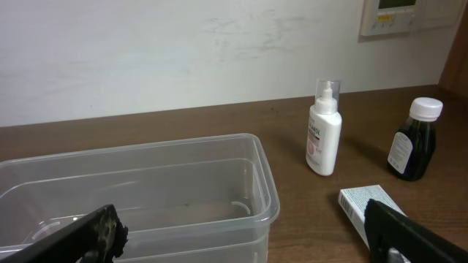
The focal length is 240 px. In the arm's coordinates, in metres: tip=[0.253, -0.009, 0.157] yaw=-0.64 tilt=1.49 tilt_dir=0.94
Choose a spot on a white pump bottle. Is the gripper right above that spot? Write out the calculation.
White pump bottle: at (324, 133)
Where the gripper would land: below the image
Gap right in the image ≈ 0.115 m
Gap up in the image ≈ 0.212 m
Image right, in the arm's axes = (cos(yaw), sin(yaw)) = (cos(-0.64), sin(-0.64)) = (0.802, -0.597)
Image up, in the arm's axes = (-sin(yaw), cos(yaw)) = (0.597, 0.802)
Move = gap right × image right + gap up × image up = 0.115 × (0.802, -0.597) + 0.212 × (0.597, 0.802) = (0.219, 0.101) m
New position = tip + move = (0.253, -0.009) + (0.219, 0.101) = (0.472, 0.092) m
Distance to move = √(0.219² + 0.101²) = 0.241 m
Lined up (within 0.02 m)? 0.241 ≥ 0.02, so no
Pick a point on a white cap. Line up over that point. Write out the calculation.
White cap: at (425, 109)
Where the gripper would land: below the image
Gap right in the image ≈ 0.232 m
Gap up in the image ≈ 0.199 m
Image right, in the arm's axes = (cos(yaw), sin(yaw)) = (cos(-0.64), sin(-0.64)) = (0.802, -0.597)
Image up, in the arm's axes = (-sin(yaw), cos(yaw)) = (0.597, 0.802)
Move = gap right × image right + gap up × image up = 0.232 × (0.802, -0.597) + 0.199 × (0.597, 0.802) = (0.305, 0.021) m
New position = tip + move = (0.253, -0.009) + (0.305, 0.021) = (0.558, 0.012) m
Distance to move = √(0.305² + 0.021²) = 0.306 m
Lined up before moving (within 0.02 m)? 0.306 ≥ 0.02, so no
